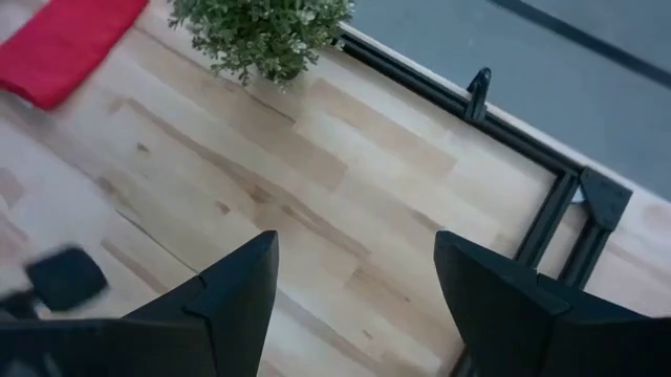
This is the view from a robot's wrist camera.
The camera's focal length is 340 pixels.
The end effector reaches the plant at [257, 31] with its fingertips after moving 9cm left, 8cm up and 27cm forward.
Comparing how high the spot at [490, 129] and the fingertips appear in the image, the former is higher.
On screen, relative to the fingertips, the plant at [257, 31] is higher.
